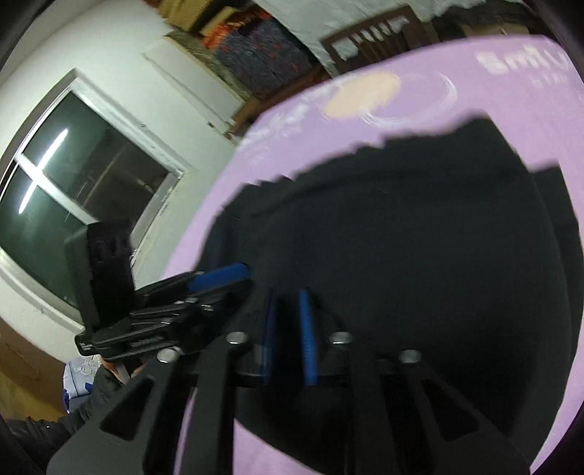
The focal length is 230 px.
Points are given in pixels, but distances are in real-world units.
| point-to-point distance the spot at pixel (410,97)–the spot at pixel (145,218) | 136.7cm |
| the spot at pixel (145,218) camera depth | 113.5cm |
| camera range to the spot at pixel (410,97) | 23.6cm |
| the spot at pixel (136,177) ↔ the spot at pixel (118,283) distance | 127.6cm |
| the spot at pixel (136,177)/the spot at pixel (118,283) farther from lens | The spot at pixel (136,177) |
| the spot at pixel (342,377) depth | 6.5cm |
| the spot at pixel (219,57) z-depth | 108.4cm |
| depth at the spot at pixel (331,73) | 91.6cm |
